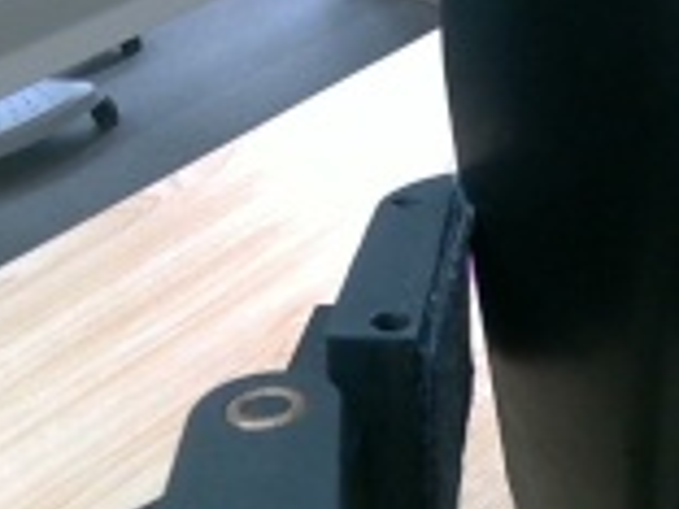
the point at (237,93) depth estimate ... 6ft
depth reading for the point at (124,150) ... 6ft
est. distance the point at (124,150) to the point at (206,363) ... 5ft
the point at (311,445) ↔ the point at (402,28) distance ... 6ft
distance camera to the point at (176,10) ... 5ft
